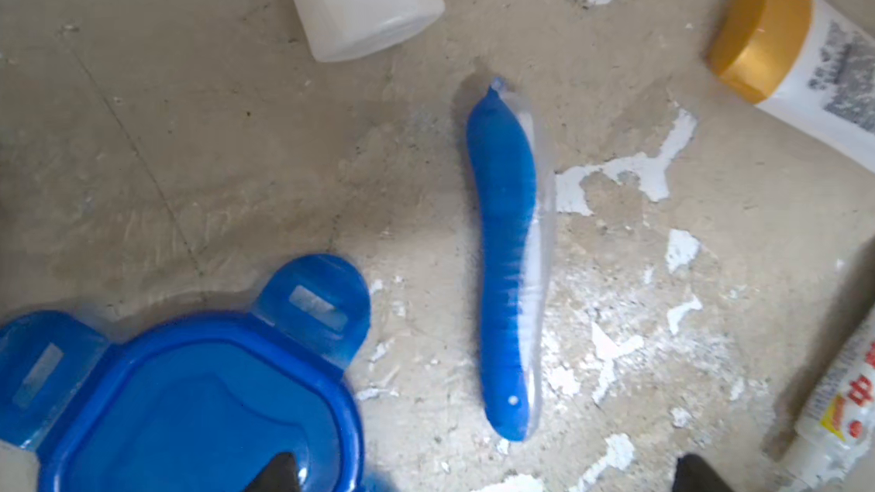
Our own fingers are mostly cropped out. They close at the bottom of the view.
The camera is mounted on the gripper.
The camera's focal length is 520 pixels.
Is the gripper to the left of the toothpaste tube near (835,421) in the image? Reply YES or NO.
YES
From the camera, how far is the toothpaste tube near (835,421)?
19.7 cm
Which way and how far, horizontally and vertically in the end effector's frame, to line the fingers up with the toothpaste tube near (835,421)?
right 13.1 cm, down 7.4 cm
